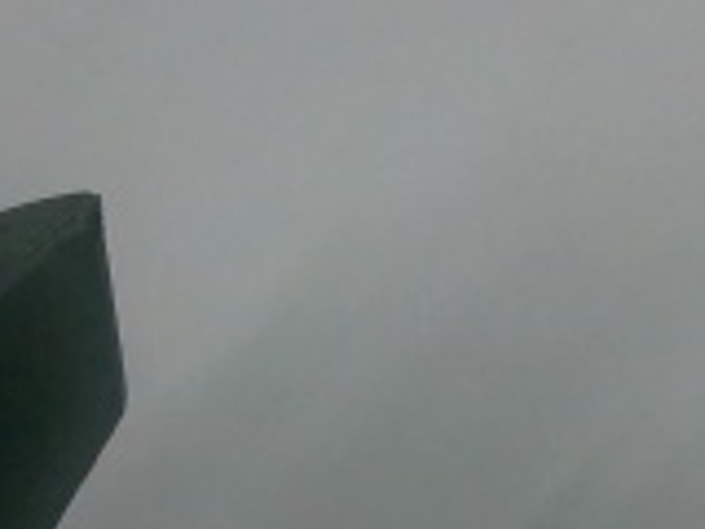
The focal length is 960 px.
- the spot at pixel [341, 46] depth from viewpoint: 21.4 centimeters
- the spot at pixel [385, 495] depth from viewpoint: 15.4 centimeters
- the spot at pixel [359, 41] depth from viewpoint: 21.3 centimeters
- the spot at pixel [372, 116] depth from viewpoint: 20.0 centimeters
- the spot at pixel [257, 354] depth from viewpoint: 17.6 centimeters
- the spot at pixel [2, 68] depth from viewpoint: 23.7 centimeters
